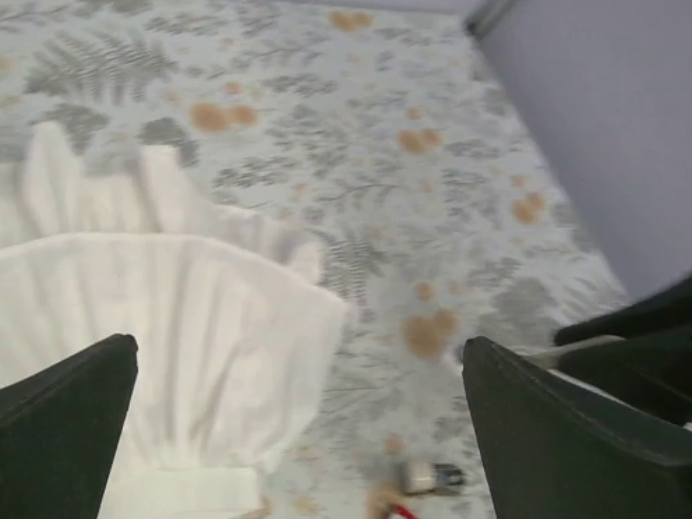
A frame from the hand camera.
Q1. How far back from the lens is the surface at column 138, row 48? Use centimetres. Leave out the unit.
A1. 55.5

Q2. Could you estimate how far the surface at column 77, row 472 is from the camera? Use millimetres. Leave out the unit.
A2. 108

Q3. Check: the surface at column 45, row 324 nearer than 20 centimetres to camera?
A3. No

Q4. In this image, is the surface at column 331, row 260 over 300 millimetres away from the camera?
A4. Yes

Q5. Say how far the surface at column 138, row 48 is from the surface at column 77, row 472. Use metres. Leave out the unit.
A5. 0.544

